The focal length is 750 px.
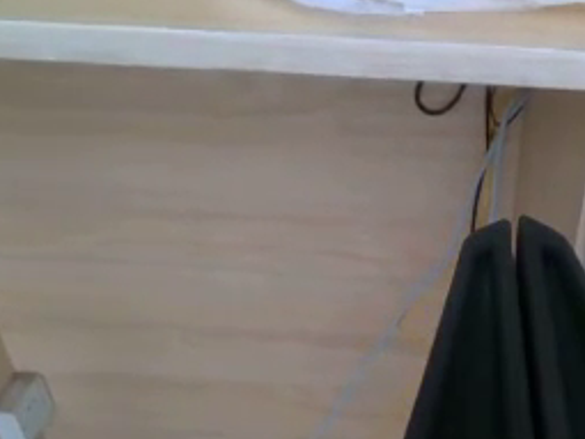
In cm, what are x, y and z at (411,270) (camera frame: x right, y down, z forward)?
(16.7, 7.0, 103.1)

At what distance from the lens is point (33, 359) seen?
131.4 cm

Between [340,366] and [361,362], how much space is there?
0.036m

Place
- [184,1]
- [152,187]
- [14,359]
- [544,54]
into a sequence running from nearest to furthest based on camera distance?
1. [544,54]
2. [184,1]
3. [152,187]
4. [14,359]

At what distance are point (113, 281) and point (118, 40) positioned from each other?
838 millimetres

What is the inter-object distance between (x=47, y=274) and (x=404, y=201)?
1.821 feet

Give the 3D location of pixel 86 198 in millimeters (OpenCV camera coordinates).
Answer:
(-268, -25, 1092)

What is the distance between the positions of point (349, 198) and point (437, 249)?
5.38 inches

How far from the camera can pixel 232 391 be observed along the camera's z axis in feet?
4.135

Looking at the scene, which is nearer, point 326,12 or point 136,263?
point 326,12

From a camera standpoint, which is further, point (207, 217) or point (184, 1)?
point (207, 217)

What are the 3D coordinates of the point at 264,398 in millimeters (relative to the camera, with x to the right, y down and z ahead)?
(-42, 297, 1256)

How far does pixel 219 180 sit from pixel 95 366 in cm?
45.6

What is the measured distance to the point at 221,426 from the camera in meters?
1.322

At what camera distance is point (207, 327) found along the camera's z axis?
1.186 metres

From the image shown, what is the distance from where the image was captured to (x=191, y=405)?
1.305 meters

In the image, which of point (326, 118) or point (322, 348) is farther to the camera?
point (322, 348)

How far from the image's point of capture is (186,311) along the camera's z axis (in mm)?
1175

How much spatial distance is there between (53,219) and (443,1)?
879 mm

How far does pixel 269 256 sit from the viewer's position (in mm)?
1077

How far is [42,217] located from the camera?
112.9 cm

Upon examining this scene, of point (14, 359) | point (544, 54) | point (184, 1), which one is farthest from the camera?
point (14, 359)

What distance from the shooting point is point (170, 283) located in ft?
3.776
